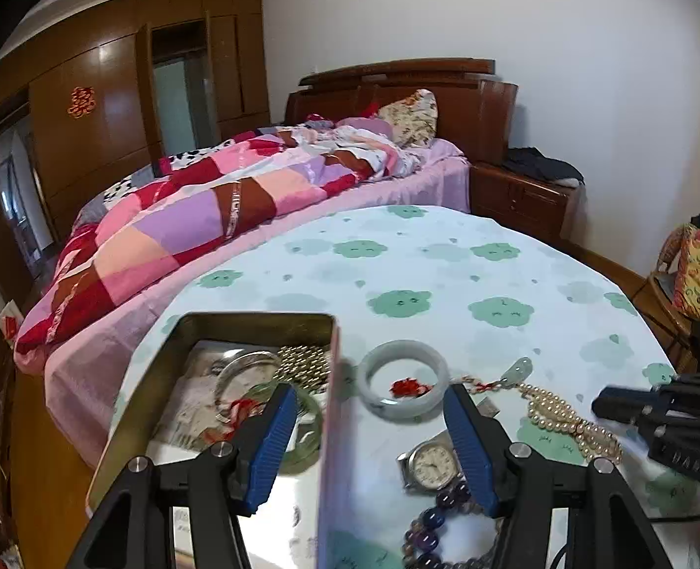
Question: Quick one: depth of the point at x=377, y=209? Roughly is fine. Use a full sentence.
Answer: In this image, the depth of the point at x=377, y=209 is roughly 494 millimeters.

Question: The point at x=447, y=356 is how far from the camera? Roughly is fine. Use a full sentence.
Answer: The image puts the point at x=447, y=356 at a depth of 251 millimeters.

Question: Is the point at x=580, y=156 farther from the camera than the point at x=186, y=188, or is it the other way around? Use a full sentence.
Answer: When the point at x=580, y=156 and the point at x=186, y=188 are compared by camera distance, the farther is the point at x=580, y=156.

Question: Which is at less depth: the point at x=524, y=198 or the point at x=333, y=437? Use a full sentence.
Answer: Between the point at x=524, y=198 and the point at x=333, y=437, the one that comes first in depth is the point at x=333, y=437.

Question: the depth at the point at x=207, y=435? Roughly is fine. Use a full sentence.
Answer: Along the camera's viewing axis, the point at x=207, y=435 is 194 millimeters out.

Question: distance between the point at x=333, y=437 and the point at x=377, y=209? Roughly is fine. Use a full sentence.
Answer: Measured point to point, the point at x=333, y=437 and the point at x=377, y=209 are 391 millimeters apart.

